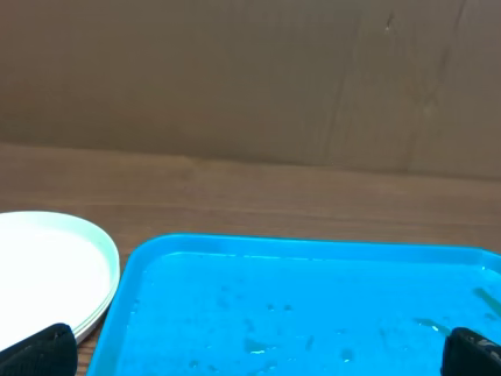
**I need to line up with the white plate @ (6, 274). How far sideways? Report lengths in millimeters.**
left 222 millimetres

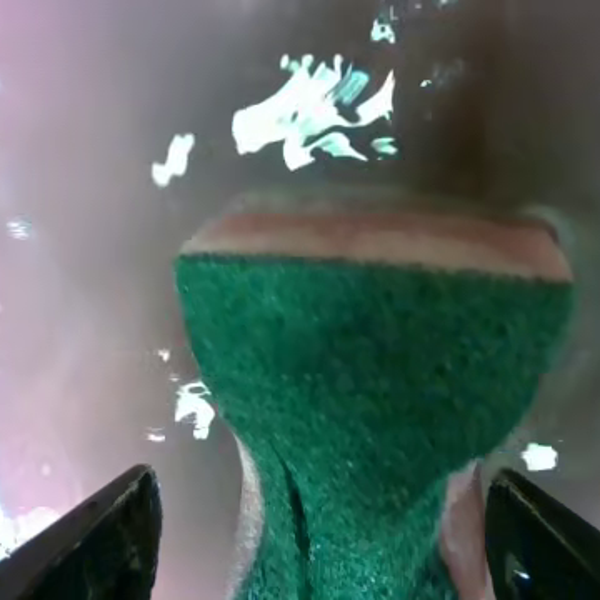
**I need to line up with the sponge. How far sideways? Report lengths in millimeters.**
right 17 millimetres

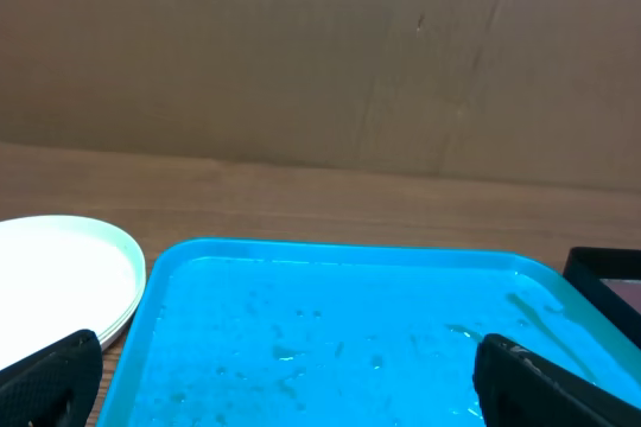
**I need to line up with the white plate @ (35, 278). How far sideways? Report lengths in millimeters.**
left 219 millimetres

